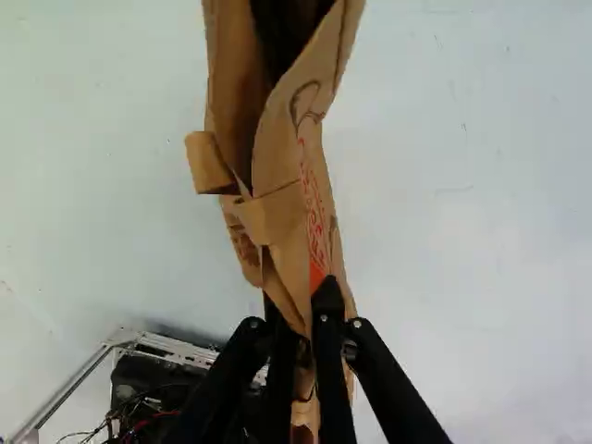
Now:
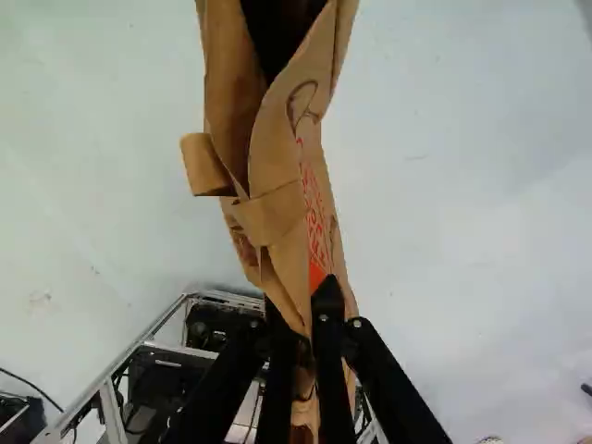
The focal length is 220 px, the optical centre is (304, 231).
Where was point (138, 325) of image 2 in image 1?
[62, 357]
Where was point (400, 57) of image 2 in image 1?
[455, 39]
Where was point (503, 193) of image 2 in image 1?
[549, 248]
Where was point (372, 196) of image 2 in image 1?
[381, 234]
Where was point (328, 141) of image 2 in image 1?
[331, 151]
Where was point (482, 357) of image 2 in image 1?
[476, 421]
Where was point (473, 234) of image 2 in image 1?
[500, 293]
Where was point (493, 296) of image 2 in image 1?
[505, 362]
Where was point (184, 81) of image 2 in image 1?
[116, 34]
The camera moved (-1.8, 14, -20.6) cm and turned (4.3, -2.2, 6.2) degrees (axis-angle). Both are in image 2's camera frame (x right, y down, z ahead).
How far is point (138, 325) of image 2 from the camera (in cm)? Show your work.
Match in image 1: (62, 357)
Lens distortion: too large to triangulate
Estimated depth: about 81.5 cm
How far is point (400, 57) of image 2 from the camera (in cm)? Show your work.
Match in image 1: (455, 39)
Lens distortion: too large to triangulate
Estimated depth: about 62.0 cm
